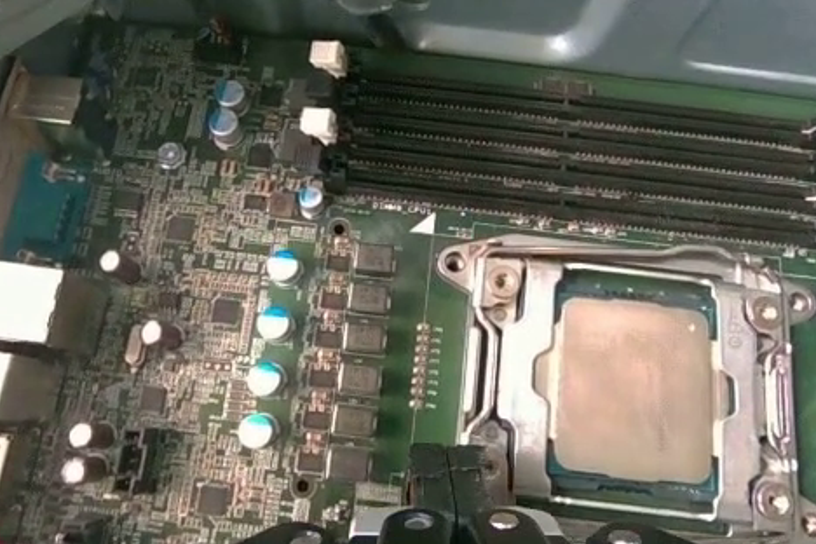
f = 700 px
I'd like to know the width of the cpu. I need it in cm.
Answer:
4.4
